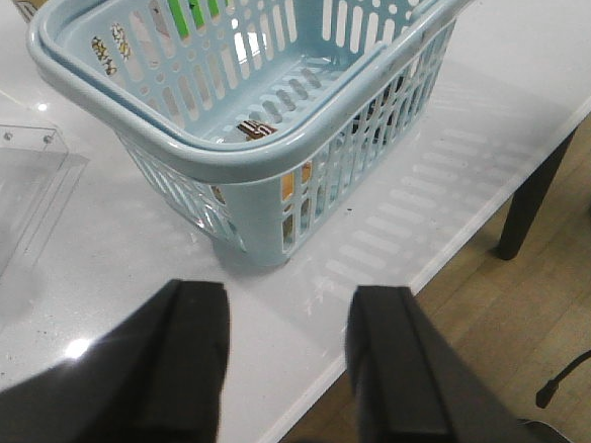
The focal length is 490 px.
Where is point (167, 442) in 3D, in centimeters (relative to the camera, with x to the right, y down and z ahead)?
(-1.8, 3.2, 7.3)

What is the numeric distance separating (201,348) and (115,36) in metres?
0.359

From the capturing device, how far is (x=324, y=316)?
0.404 metres

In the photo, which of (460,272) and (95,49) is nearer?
(95,49)

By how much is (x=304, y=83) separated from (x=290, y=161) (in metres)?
0.305

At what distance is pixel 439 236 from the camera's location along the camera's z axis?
17.24 inches

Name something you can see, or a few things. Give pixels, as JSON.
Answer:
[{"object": "clear acrylic stand", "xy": [12, 185]}]

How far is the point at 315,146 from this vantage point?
0.893 ft

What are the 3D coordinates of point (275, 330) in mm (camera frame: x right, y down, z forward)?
(-16, 87, 401)

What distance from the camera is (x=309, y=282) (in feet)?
1.382

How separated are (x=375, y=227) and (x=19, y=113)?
0.422 metres

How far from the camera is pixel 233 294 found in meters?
0.420

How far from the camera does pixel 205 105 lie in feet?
1.637

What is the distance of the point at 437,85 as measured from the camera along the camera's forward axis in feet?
1.773

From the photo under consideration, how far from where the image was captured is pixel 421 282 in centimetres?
41.6

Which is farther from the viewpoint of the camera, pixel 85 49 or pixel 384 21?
pixel 384 21

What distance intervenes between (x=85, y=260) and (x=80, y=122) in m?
0.181

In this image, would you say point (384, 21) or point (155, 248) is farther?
point (384, 21)
